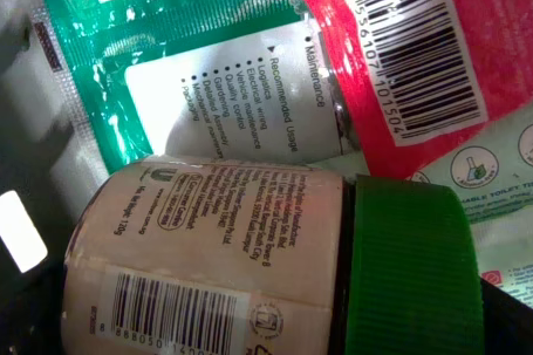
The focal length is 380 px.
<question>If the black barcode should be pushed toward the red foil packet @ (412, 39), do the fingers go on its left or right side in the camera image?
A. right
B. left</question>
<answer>B</answer>
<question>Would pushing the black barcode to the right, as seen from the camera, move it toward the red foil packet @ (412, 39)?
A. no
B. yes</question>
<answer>B</answer>
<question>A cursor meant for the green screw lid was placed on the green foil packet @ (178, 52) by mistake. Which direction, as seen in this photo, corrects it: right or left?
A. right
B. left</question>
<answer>A</answer>
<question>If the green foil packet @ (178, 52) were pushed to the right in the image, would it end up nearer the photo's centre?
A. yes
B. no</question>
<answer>A</answer>
